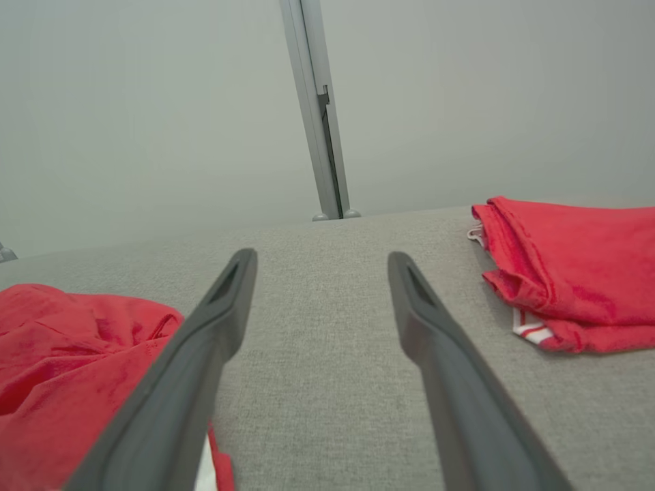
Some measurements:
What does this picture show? Two grey gripper fingers reach over a grey textured surface with a crumpled red cloth on the left and a folded red cloth on the right, in front of a pale wall or panel with a metal post.
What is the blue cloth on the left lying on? The cloth is red, not blue; it's on a grey surface.
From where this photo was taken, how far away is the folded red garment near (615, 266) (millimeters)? 235 mm
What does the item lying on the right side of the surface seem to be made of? Fabric
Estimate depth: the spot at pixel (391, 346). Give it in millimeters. 235 mm
